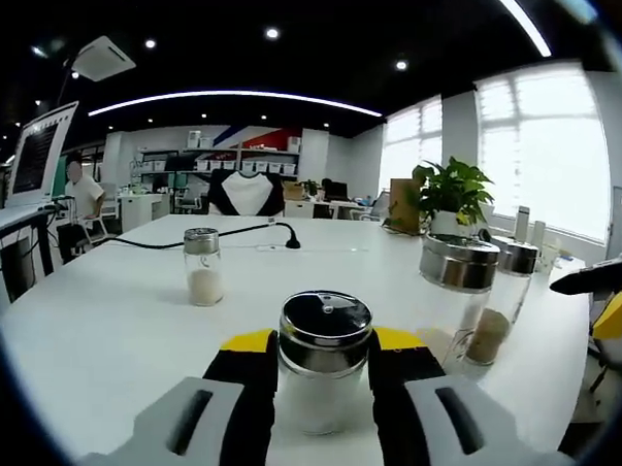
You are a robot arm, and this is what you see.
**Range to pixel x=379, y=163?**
4.21 m

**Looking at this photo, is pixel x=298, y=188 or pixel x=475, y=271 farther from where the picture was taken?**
pixel x=298, y=188

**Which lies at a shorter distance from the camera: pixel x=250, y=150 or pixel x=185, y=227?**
pixel x=185, y=227

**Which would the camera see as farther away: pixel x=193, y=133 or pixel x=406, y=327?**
pixel x=193, y=133

